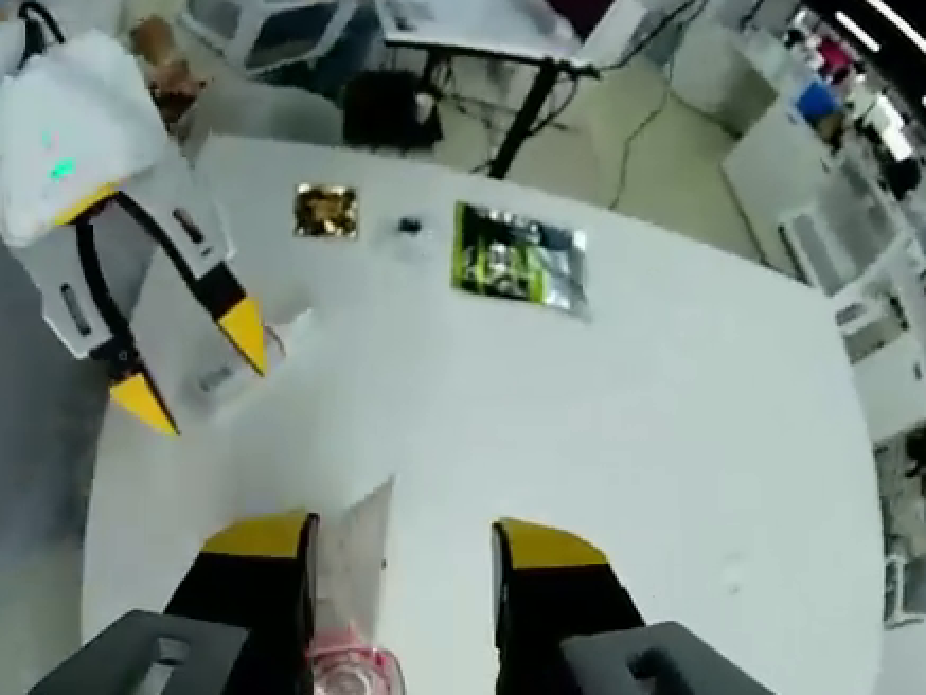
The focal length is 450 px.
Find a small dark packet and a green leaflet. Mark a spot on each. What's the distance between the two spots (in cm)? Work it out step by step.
Small dark packet: pixel (323, 212), depth ~ 42.4 cm
Green leaflet: pixel (520, 253), depth ~ 45.5 cm
Difference across the image ~ 20.2 cm
Depth difference = 45.5 - 42.4 = 3.1 cm
Total distance = sqrt(difference across the image**2 + depth difference**2) = sqrt(20.2**2 + 3.1**2) = 20.4 cm
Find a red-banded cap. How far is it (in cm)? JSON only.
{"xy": [354, 683], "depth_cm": 12.0}
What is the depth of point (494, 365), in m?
0.39
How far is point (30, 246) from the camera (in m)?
0.14
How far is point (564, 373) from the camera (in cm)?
40.1
